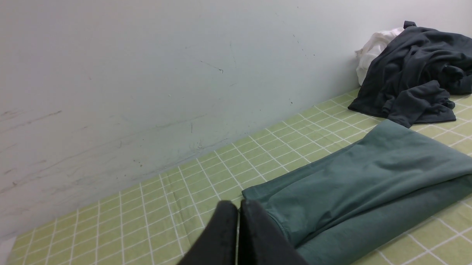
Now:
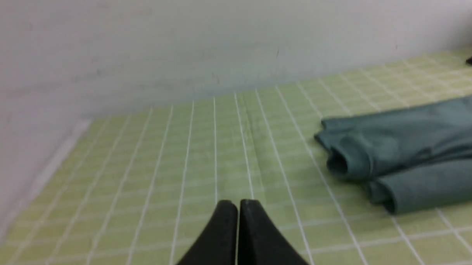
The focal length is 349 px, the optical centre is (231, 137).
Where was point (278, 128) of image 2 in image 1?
[205, 207]
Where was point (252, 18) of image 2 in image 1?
[160, 105]
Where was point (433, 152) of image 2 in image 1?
[332, 214]
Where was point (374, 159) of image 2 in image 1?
[287, 233]
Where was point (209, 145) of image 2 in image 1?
[143, 242]
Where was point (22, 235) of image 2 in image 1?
out of view
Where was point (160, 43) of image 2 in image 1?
[75, 146]
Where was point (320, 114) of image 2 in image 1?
[240, 184]
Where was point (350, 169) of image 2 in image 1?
hidden
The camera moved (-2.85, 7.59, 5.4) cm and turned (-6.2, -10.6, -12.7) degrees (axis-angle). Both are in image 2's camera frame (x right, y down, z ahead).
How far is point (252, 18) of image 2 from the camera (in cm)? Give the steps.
Match in image 1: (160, 105)
Lens distortion: small
Without the rotation = (160, 105) rotated by (6.2, 10.6, 12.7) degrees = (237, 60)
Disparity in y = 60 - 18 = 42 px
Pixels from centre = 60 - 137 = -77 px
Depth = (focal length * move down - pixels from centre * move ahead) / disparity = (349 * 7.59 - (-77) * 5.4) / 42 = (2648.91 - (-415.8)) / 42 = 3064.71 / 42 = 73.0 cm
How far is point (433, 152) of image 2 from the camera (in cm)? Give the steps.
Match in image 1: (332, 214)
Lens distortion: small
Without the rotation = (332, 214) rotated by (6.2, 10.6, 12.7) degrees = (386, 208)
Disparity in y = 208 - 152 = 56 px
Pixels from centre = 208 - 137 = 71 px
Depth = (focal length * move down - pixels from centre * move ahead) / disparity = (349 * 7.59 - 71 * 5.4) / 56 = (2648.91 - 383.4) / 56 = 2265.51 / 56 = 40.5 cm
